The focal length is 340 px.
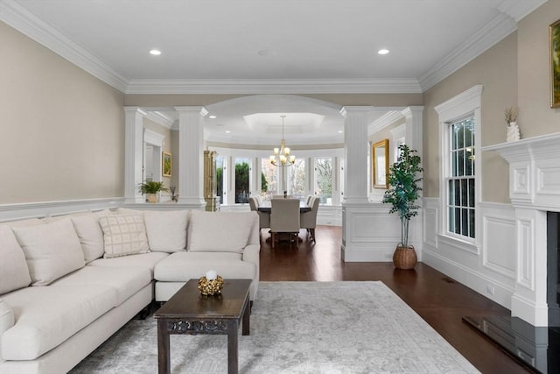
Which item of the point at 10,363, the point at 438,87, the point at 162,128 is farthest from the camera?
the point at 162,128

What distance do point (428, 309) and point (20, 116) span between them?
4.34 meters

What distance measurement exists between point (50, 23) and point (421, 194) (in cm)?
522

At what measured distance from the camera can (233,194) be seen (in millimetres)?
10211

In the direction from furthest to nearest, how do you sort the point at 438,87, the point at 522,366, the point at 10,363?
1. the point at 438,87
2. the point at 522,366
3. the point at 10,363

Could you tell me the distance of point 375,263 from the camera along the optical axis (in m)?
5.27

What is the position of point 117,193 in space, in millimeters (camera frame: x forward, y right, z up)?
(5246, -2507, -95)

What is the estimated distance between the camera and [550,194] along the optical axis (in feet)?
8.72

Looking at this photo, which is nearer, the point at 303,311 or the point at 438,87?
the point at 303,311

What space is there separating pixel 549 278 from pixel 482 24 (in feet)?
8.35

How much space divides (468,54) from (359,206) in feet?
8.23

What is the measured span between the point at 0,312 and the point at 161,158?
229 inches

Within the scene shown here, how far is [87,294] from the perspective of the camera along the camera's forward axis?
2.23 meters

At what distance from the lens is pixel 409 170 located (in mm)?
4969

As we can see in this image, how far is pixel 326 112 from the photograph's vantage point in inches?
283

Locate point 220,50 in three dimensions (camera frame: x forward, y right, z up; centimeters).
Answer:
(414, -73, 167)

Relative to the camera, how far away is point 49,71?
3672 millimetres

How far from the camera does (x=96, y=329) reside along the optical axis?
224 centimetres

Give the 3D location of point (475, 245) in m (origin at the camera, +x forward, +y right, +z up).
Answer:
(3.91, 2.25, -0.68)

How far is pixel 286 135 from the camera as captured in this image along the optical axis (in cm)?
1045

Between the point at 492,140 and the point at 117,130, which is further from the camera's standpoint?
the point at 117,130

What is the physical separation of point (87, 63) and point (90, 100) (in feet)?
1.50

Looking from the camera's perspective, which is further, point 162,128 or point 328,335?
point 162,128
